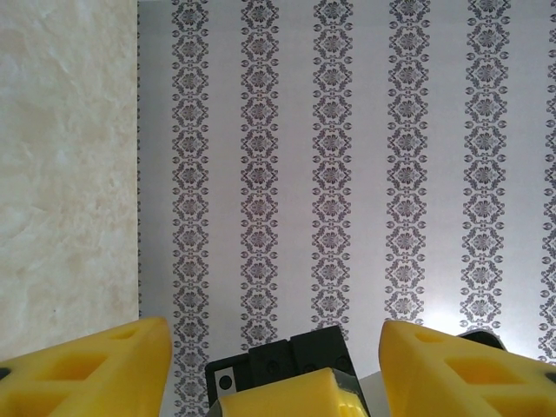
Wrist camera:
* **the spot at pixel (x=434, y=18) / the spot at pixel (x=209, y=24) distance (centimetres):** 41
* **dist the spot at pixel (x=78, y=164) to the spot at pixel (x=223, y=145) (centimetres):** 27
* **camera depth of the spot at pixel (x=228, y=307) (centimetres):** 65
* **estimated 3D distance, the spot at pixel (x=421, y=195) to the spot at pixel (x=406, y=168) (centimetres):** 6
